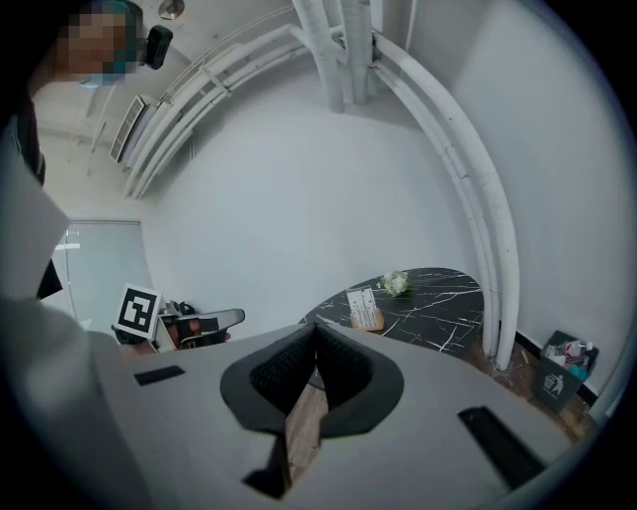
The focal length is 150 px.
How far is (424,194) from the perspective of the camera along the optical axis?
0.834 meters

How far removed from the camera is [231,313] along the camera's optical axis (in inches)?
7.88

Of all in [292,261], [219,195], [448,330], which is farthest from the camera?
[219,195]

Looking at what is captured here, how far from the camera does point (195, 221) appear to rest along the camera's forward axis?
1.311 m

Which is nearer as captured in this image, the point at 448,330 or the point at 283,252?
the point at 448,330

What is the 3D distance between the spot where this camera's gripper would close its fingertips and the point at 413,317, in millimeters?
452

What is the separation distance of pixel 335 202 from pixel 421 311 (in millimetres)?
802

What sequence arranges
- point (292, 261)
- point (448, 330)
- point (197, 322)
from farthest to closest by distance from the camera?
point (292, 261) → point (448, 330) → point (197, 322)

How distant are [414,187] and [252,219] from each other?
3.964 ft

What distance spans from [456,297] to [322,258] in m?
0.782

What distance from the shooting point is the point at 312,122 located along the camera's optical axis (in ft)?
3.135

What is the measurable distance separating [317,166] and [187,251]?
5.330 ft

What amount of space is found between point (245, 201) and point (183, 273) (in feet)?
4.061

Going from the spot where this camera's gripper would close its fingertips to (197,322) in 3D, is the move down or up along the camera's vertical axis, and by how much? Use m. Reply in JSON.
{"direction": "down", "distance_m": 0.042}

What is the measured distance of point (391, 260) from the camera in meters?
0.924

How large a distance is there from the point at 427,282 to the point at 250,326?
4.598 feet

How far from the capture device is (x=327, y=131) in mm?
939

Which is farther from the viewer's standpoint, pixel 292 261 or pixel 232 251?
pixel 232 251

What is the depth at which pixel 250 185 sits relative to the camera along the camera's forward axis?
3.674 ft

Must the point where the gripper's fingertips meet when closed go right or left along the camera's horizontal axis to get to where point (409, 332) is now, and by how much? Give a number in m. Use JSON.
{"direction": "right", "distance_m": 0.259}

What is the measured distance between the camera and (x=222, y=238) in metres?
1.225

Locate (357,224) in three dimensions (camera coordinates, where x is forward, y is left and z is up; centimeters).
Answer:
(95.8, -25.6, 18.3)

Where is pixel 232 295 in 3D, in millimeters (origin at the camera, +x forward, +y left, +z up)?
(1249, 794, -395)

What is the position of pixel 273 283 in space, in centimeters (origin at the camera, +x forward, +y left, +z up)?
(113.5, 35.5, -24.1)

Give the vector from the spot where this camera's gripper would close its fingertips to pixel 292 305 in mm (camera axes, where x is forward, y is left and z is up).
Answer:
(1007, 197, -354)

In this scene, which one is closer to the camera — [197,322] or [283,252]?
[197,322]

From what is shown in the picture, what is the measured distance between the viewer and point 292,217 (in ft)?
3.468
